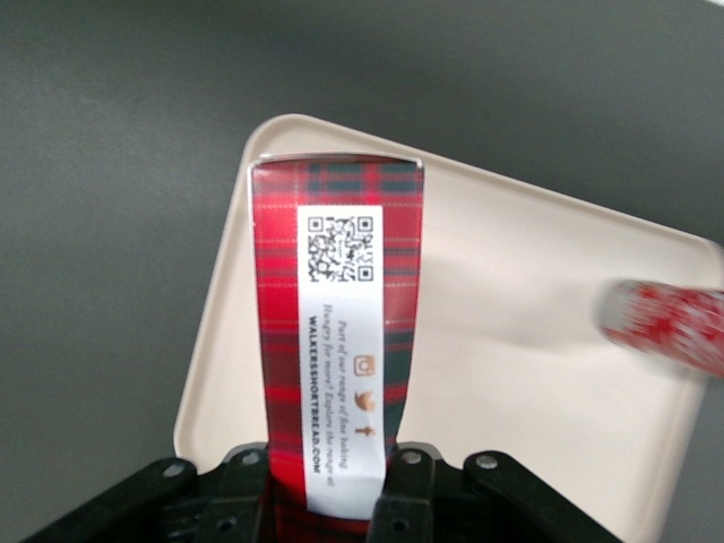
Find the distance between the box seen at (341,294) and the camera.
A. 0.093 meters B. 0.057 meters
A.
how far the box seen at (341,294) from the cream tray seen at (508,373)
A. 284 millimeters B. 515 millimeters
A.
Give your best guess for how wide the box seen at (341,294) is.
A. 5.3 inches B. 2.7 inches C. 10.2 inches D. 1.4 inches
D.
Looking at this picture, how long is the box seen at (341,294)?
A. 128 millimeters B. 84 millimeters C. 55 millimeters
B.
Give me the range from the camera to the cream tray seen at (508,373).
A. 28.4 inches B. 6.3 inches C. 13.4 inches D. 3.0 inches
C.
